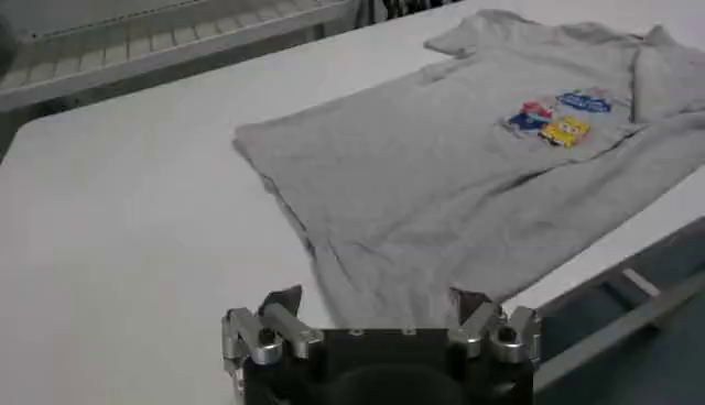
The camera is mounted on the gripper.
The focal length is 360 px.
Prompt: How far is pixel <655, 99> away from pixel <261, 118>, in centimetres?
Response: 48.7

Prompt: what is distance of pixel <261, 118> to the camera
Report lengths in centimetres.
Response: 49.8

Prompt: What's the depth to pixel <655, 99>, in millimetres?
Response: 424

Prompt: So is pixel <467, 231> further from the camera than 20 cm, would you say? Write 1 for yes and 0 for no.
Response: 1

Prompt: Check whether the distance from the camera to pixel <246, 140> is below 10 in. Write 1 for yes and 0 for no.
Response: 0

